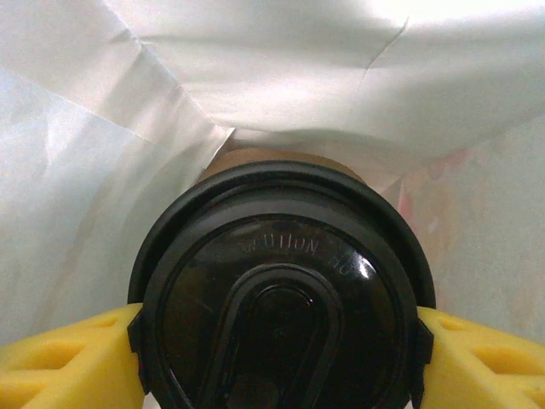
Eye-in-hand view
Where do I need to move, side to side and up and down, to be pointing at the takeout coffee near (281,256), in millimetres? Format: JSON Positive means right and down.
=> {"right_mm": 1, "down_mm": -23}
